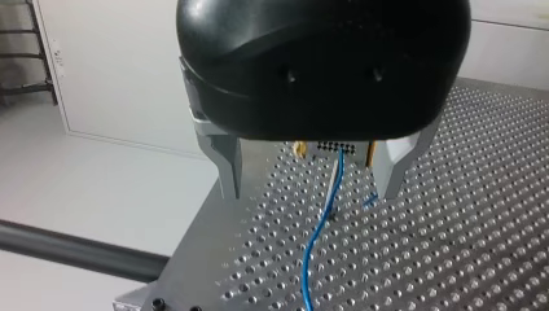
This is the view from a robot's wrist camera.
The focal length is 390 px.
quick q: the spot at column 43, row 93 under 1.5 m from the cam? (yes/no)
No.

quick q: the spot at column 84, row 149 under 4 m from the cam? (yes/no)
Yes.

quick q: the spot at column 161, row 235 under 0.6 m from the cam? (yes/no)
No.

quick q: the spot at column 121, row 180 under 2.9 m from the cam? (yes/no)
Yes.

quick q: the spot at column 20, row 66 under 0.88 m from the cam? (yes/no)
No.

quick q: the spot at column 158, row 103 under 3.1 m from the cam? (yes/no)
Yes.

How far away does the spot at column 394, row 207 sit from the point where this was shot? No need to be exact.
~0.4 m.

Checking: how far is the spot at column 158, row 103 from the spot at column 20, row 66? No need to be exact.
~0.9 m.

